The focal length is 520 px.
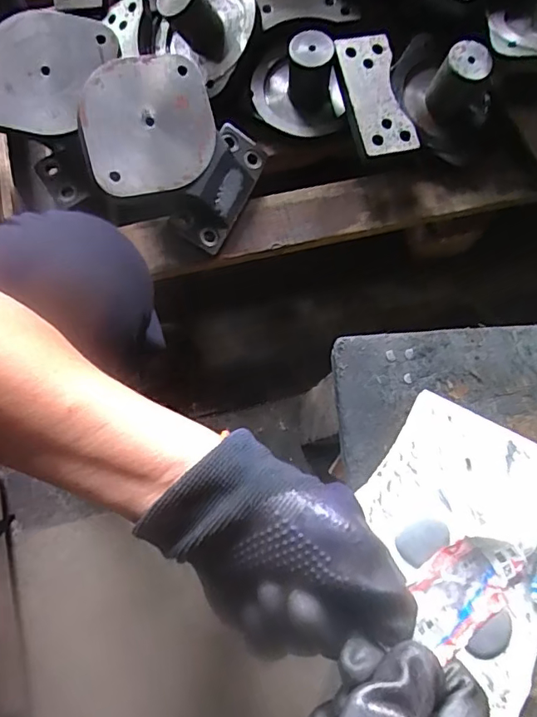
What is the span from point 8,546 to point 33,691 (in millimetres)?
166

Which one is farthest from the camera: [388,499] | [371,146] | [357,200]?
[357,200]

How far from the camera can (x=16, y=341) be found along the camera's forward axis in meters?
0.234

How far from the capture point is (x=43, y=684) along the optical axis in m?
0.603

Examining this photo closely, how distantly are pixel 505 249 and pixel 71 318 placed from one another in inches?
22.05

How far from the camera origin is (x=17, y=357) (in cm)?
23.1

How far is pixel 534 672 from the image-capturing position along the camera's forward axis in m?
0.330

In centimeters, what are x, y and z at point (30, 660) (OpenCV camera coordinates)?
(-27.9, 35.3, 60.7)

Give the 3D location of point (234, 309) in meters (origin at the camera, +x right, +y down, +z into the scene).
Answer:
(-0.046, -0.066, 0.695)

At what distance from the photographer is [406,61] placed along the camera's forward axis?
0.571 meters

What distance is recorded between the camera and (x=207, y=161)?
1.703ft

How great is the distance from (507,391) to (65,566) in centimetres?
54.3

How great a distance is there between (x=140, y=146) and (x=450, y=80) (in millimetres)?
321

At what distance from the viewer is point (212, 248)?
0.557 metres

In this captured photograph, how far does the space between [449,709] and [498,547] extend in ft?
0.232

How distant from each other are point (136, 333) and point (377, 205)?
0.363m

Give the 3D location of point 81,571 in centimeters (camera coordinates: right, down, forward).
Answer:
(-22.7, 25.8, 62.9)

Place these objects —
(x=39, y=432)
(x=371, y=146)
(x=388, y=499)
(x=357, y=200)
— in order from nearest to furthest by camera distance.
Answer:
1. (x=39, y=432)
2. (x=388, y=499)
3. (x=371, y=146)
4. (x=357, y=200)

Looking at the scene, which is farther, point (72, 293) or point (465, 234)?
point (465, 234)

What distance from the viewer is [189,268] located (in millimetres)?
579

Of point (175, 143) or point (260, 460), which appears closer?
point (260, 460)

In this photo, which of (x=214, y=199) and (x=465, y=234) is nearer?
(x=214, y=199)

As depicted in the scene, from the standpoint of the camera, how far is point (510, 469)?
1.139 feet
